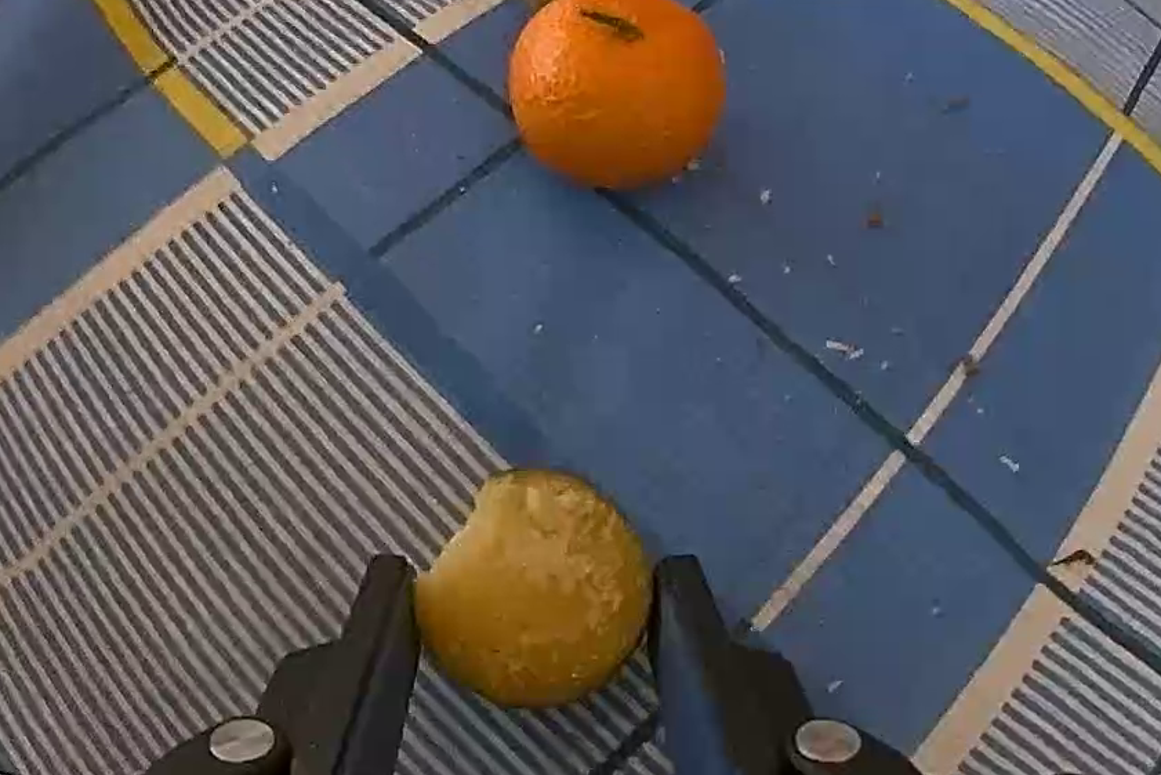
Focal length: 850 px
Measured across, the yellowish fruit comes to 0.030 metres.
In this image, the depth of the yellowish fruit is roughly 0.111 metres.
